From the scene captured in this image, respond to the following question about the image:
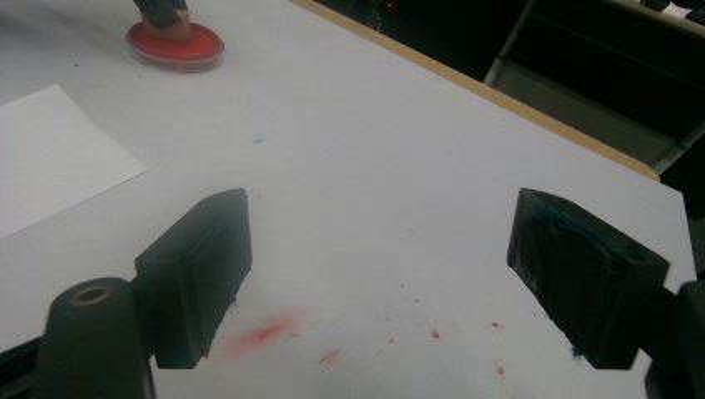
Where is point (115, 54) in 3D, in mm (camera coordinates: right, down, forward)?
(-200, -123, 304)

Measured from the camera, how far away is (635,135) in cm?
145.9

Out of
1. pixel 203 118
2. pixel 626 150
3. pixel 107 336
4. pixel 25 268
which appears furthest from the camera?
pixel 626 150

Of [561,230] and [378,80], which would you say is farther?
[378,80]

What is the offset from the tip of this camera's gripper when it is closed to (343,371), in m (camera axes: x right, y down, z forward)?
(-0.013, 0.072, 0.051)

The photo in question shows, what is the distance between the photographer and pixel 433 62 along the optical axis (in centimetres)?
51.6

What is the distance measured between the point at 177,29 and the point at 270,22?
15.7 cm

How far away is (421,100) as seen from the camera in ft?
1.25

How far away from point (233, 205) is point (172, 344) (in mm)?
31

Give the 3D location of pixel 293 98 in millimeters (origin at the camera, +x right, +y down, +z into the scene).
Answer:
(-52, -89, 323)

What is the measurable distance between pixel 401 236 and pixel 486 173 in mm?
124

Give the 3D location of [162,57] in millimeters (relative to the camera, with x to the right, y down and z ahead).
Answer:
(-157, -118, 298)

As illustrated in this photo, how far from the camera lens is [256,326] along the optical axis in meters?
0.17

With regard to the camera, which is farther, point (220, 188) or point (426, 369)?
point (220, 188)

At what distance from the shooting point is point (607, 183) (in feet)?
1.16

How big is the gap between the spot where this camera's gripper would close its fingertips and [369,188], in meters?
0.15

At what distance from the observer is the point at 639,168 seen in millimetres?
436

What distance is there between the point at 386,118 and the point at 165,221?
8.38 inches

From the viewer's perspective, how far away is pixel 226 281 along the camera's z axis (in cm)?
8.0

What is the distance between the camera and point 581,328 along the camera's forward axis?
0.07 meters

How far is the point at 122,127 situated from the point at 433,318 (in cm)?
23.4

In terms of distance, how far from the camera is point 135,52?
0.31m

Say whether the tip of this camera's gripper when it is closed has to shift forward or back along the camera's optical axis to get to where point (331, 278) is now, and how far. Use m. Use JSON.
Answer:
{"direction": "forward", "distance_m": 0.086}

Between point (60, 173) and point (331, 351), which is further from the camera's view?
point (60, 173)

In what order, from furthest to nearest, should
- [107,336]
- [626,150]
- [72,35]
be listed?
[626,150] > [72,35] > [107,336]

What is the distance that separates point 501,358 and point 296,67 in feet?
1.03

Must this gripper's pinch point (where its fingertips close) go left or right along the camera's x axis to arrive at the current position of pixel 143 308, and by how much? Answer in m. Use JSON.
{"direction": "left", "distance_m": 0.045}
